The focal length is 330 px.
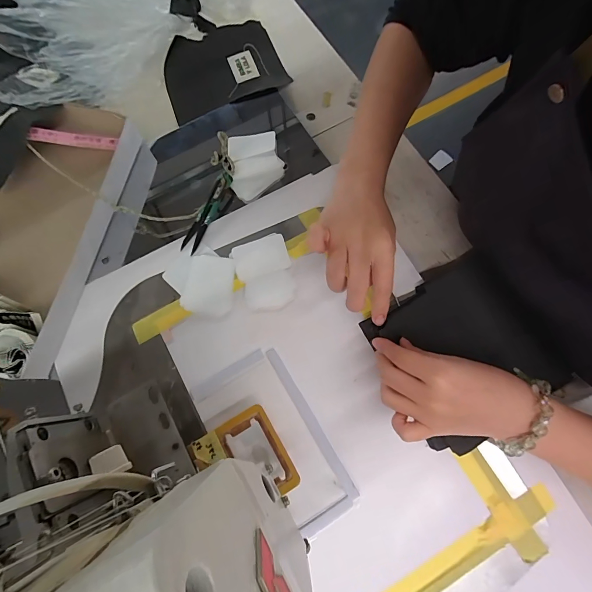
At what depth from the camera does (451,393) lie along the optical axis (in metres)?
0.246

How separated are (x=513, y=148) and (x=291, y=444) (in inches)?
12.70

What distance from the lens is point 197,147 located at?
0.448 m

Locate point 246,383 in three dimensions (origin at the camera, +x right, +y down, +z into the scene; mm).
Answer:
(-50, 90, 336)

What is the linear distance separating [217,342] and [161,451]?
112 millimetres

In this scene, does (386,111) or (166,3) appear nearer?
(386,111)

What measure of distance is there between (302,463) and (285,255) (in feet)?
0.711

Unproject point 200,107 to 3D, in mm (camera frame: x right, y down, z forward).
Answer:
(-141, -278, 487)

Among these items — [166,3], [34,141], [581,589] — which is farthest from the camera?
[166,3]

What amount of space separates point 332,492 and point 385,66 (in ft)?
1.383

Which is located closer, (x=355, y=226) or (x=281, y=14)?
(x=355, y=226)

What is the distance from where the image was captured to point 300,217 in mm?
387

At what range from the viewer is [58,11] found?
0.371m

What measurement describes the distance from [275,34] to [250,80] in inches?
3.86

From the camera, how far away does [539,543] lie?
288mm

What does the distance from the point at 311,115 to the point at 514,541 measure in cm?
52.5

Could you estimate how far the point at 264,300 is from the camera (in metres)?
0.360

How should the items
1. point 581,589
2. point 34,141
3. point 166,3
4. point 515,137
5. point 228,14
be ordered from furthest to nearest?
point 228,14 → point 166,3 → point 34,141 → point 581,589 → point 515,137

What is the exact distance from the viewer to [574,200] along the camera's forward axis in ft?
0.680

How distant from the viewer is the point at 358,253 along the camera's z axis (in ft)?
0.901

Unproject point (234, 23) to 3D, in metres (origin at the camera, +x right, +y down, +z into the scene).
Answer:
(-0.091, -0.407, 0.494)

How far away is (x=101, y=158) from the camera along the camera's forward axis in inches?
16.11

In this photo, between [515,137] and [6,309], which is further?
[6,309]
